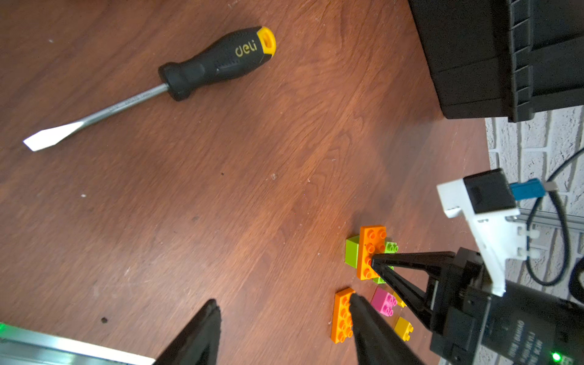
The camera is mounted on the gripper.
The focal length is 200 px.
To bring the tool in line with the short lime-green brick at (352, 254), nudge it right.
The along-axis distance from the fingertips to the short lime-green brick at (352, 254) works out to 14 centimeters.
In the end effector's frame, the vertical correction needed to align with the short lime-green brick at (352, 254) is 11 centimeters down.
